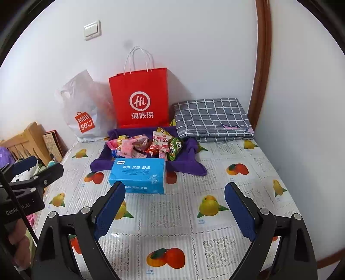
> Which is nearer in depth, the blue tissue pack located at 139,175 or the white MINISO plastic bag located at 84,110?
I'd say the blue tissue pack.
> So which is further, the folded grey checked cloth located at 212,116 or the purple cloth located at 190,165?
I'd go with the folded grey checked cloth.
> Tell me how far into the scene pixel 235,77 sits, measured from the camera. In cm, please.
It's about 54.0cm away.
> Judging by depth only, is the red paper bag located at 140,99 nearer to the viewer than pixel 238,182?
No
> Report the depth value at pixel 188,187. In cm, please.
36.3cm.
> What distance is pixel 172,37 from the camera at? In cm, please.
41.4cm or so.
